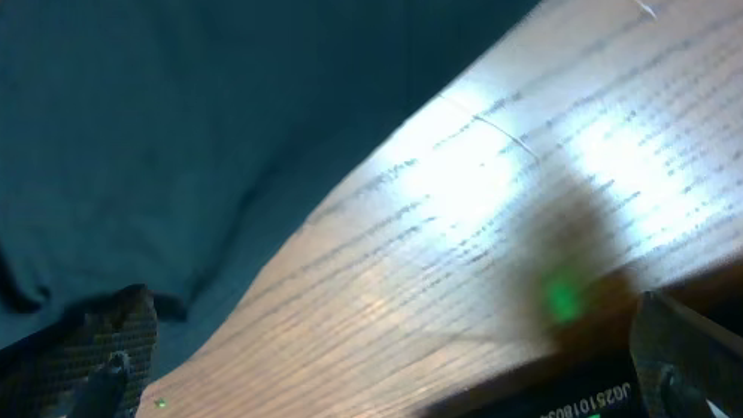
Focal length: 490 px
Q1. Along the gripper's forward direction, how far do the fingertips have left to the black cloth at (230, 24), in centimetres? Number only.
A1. 10.2

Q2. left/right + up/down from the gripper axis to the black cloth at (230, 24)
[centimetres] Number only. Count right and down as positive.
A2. -5.9, -4.0

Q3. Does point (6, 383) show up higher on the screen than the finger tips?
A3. no

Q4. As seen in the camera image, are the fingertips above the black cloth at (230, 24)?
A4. no

